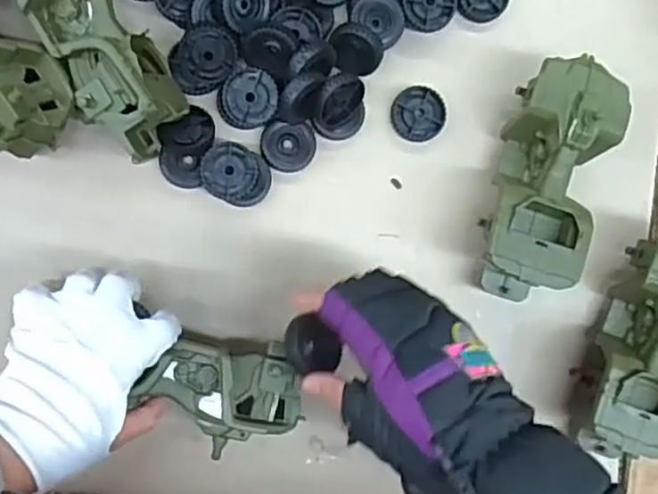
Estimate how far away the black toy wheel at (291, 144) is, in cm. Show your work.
Endpoints: (259, 146), (316, 146)
Physical size ≈ 4.6 cm
Size in pixels = 316 - 259 = 57 px
Focal length ≈ 660 px
Distance = focal length * physical size / size in pixels = 660 * 4.6 / 57 = 53.3 cm
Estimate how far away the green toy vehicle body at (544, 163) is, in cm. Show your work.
Endpoints: (587, 54), (511, 300)
Physical size ≈ 20.3 cm
Size in pixels = sqrt((587 - 511)^2 + (300 - 54)^2) = 257 px
Distance = focal length * physical size / size in pixels = 660 * 20.3 / 257 = 52.1 cm
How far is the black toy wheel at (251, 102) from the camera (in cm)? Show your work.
Endpoints: (248, 67), (248, 129)
Physical size ≈ 4.9 cm
Size in pixels = 129 - 67 = 62 px
Distance = focal length * physical size / size in pixels = 660 * 4.9 / 62 = 52.2 cm
